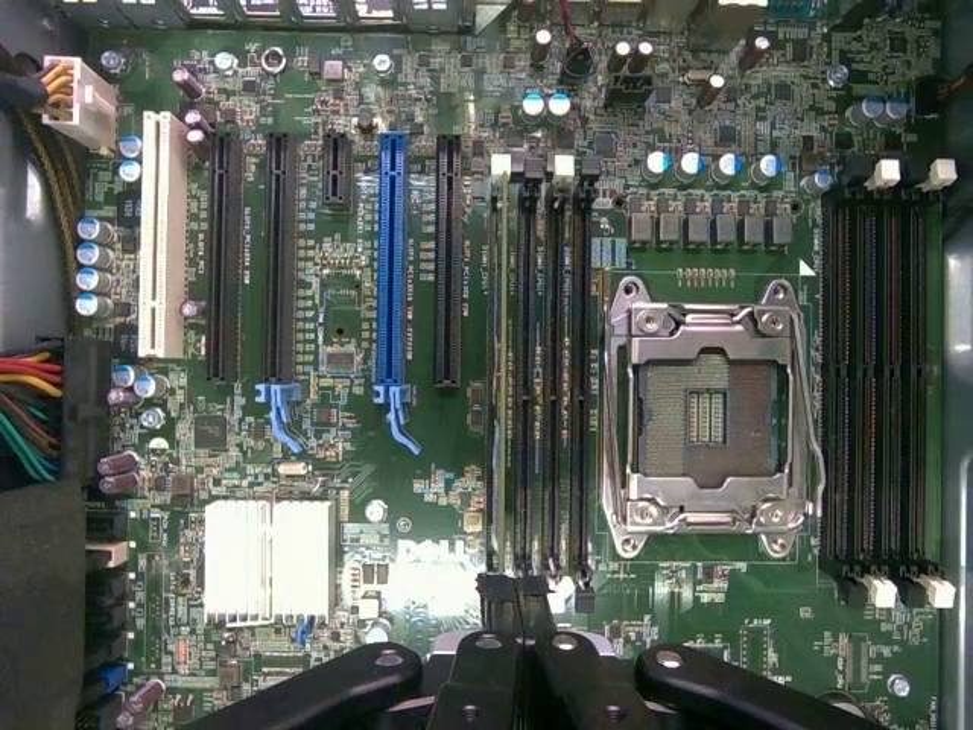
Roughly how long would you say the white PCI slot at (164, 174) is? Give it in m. My estimate is 0.086 metres.
